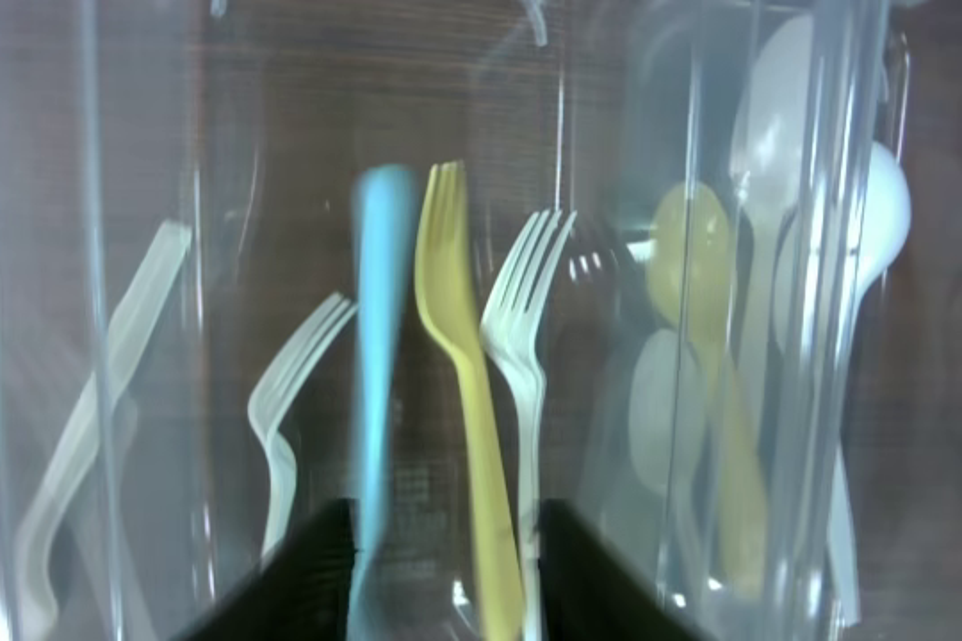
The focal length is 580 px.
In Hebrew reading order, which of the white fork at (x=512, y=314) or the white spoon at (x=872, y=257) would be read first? the white spoon
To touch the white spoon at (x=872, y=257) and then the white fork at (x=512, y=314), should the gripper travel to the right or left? left
